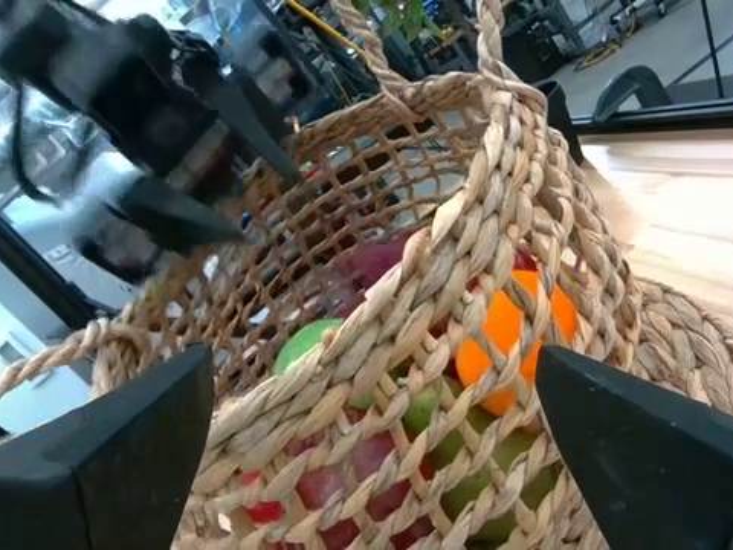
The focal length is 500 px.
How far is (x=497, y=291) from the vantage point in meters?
0.175

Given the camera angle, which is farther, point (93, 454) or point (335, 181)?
point (335, 181)

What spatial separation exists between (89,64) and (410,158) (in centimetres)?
22.6

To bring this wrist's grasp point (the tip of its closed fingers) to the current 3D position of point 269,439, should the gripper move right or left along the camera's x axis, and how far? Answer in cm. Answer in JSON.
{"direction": "left", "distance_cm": 3.4}

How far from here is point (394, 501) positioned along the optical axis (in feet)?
0.564

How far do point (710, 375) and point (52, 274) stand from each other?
2.459ft

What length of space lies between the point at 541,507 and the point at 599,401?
0.129 metres

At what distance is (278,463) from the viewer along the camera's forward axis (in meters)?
0.158

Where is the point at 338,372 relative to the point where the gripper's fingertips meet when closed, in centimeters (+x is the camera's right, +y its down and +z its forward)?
(-1.2, 1.1, 4.4)

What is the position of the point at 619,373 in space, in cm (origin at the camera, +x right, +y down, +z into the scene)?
(4.5, 1.8, 9.0)

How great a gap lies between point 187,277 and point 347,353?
0.235 m

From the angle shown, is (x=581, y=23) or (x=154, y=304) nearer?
(x=154, y=304)

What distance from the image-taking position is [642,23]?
12.984 feet

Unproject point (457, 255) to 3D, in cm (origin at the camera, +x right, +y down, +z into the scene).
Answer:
(3.0, -0.6, 16.7)

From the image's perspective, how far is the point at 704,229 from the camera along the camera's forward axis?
0.385 meters

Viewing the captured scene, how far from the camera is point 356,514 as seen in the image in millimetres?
165

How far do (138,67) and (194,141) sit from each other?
0.053m

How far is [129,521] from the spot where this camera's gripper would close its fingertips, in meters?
0.059

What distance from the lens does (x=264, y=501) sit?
16.1 cm

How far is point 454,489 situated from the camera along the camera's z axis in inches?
7.15

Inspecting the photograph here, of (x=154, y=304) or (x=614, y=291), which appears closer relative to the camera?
(x=614, y=291)

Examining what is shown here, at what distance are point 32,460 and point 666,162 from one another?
567 millimetres

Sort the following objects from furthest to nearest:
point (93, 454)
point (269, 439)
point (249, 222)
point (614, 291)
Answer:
point (249, 222), point (614, 291), point (269, 439), point (93, 454)

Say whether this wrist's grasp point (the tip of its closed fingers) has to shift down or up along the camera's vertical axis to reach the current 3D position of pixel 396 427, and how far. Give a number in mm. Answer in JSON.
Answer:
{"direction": "down", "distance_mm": 31}

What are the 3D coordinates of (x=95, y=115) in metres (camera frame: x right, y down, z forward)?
(-0.161, -0.095, 0.281)

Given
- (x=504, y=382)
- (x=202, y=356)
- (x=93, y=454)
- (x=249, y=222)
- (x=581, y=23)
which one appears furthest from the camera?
(x=581, y=23)

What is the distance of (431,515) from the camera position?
6.94 inches
